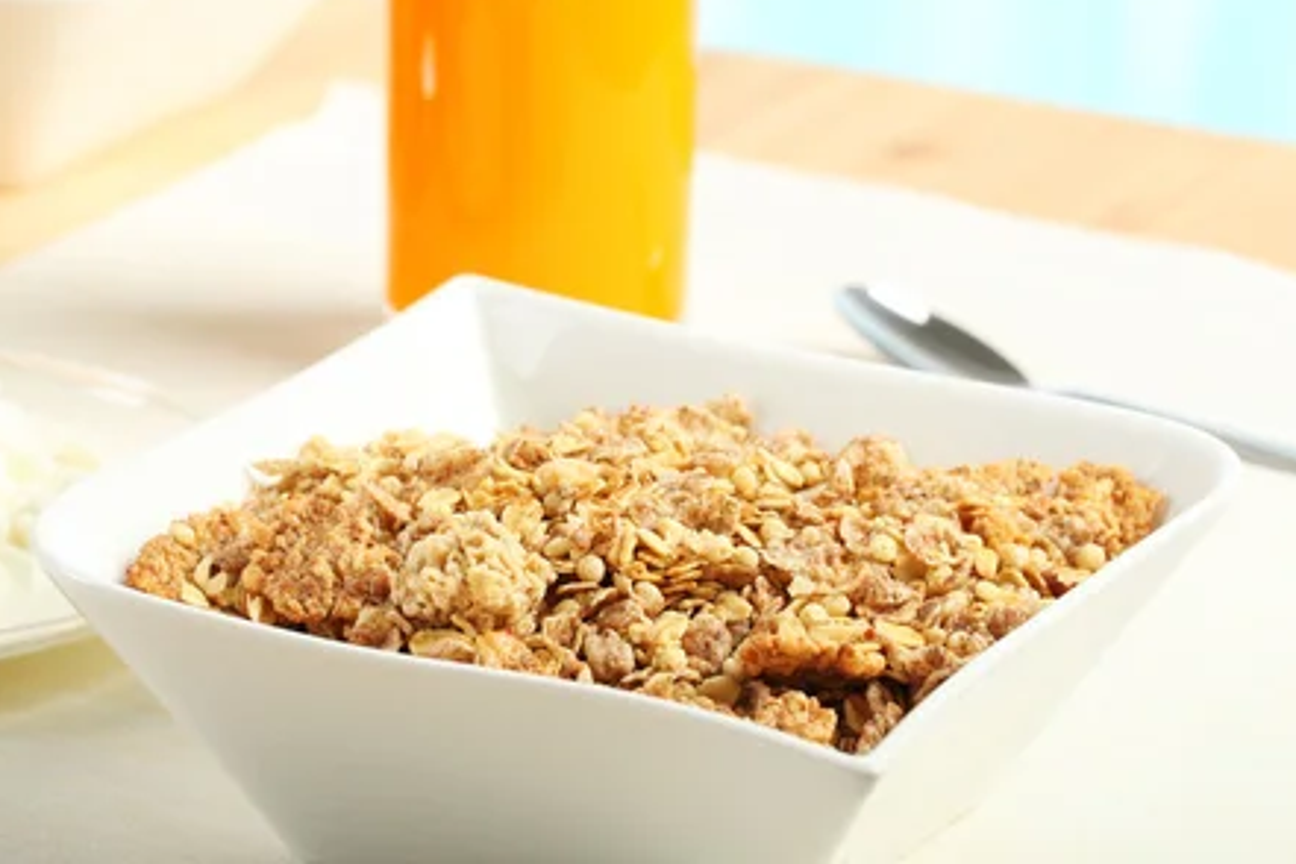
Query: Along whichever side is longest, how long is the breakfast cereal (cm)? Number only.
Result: 15.6
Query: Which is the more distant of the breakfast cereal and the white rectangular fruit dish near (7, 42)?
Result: white rectangular fruit dish
